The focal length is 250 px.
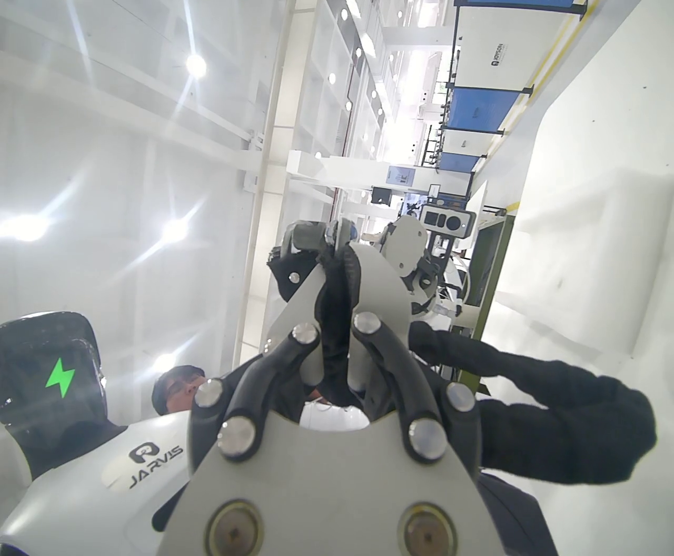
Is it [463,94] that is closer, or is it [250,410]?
[250,410]

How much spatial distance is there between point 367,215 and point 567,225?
5509mm

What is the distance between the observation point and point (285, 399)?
7.8 centimetres

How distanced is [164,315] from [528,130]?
5.269 meters

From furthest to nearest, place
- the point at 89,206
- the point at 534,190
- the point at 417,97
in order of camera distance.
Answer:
the point at 417,97
the point at 89,206
the point at 534,190

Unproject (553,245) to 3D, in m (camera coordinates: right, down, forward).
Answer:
(0.307, -0.034, 0.346)

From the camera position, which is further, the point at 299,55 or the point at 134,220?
the point at 299,55

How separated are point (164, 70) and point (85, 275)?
260.0 centimetres

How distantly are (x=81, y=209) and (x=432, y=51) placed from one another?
6.535 m

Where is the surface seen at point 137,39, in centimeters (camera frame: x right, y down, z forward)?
(-222.5, -257.0, 253.1)

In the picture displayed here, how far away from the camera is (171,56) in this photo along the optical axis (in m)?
2.877

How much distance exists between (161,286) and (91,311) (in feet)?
2.638

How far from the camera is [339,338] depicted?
112 millimetres

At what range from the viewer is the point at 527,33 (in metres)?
2.267

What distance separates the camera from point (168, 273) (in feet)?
11.404

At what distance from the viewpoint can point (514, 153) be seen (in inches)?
124.95

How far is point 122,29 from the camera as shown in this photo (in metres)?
2.385

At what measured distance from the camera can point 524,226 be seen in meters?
0.434

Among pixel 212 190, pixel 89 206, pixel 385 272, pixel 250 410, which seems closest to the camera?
pixel 250 410

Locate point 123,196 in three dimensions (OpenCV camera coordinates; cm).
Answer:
(-250.4, -86.1, 284.2)

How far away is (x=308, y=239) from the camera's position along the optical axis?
12.9 centimetres

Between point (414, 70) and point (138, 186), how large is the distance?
5.819 meters

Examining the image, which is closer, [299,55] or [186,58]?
[186,58]
